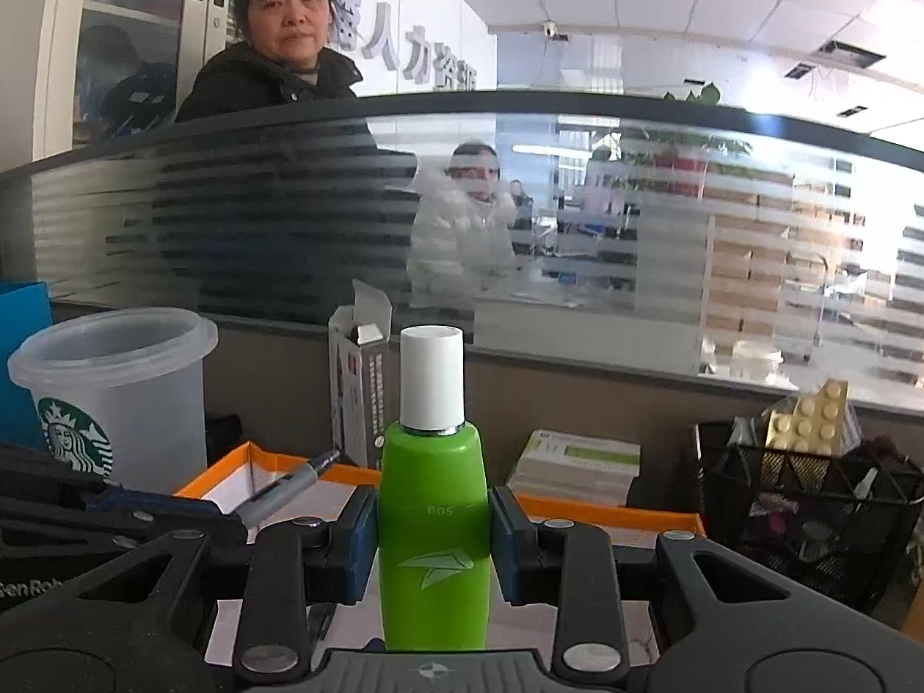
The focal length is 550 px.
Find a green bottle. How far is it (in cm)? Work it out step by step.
Pixel: (433, 526)
Opposite edges: (379, 488), (486, 488)
Size in pixels = 486 - 379 = 107 px
Real size ≈ 2.6 cm
Distance = focal length × real size / size in pixels = 550 × 2.6 / 107 = 13.4 cm
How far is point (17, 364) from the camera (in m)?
0.297
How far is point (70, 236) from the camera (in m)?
0.643
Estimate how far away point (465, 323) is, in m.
0.467
